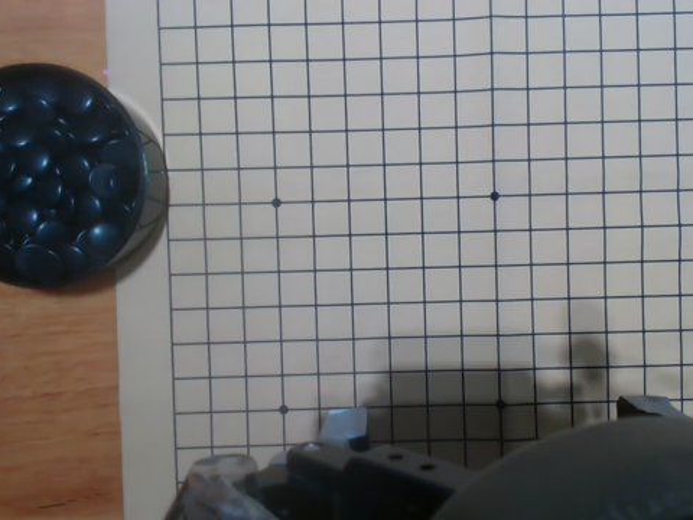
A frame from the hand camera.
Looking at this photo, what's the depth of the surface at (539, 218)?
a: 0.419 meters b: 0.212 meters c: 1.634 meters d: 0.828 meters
a
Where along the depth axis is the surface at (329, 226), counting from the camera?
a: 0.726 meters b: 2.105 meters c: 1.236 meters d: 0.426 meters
d
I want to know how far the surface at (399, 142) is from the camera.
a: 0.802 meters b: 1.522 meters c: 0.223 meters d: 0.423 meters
d
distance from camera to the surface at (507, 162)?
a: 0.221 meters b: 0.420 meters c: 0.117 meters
b
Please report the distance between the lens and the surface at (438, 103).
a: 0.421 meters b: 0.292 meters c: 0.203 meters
a
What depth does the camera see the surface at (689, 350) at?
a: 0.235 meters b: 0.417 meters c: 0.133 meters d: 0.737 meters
b
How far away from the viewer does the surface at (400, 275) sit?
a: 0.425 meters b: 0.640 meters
a
